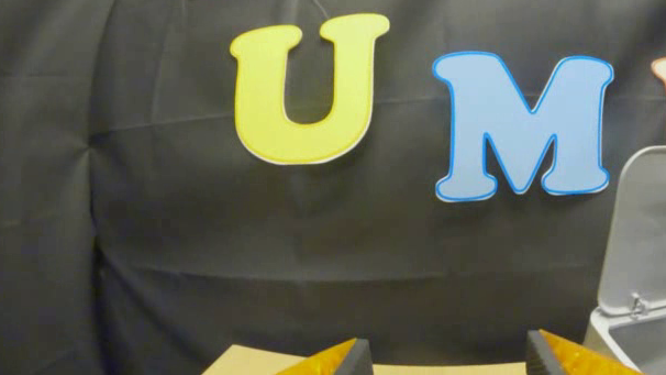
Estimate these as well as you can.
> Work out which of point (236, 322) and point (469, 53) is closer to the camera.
Point (469, 53)
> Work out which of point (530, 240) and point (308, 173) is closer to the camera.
Point (530, 240)
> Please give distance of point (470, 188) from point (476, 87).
19.1 centimeters
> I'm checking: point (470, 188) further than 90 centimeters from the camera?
No
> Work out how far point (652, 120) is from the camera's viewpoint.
42.9 centimeters
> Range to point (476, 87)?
51.4 centimeters
